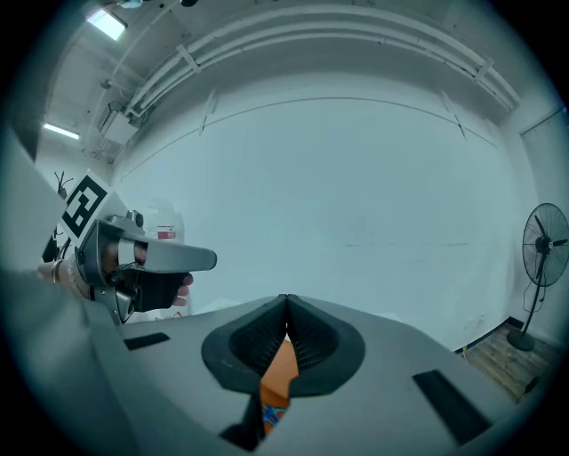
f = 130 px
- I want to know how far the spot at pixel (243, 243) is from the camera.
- 83.3 centimetres
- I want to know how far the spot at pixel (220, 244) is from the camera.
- 87.1 centimetres
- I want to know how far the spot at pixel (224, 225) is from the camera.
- 87.0 centimetres
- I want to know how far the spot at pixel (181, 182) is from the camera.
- 100.0 centimetres
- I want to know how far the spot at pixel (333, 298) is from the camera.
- 69.6 centimetres
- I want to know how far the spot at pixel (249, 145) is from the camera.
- 86.7 centimetres
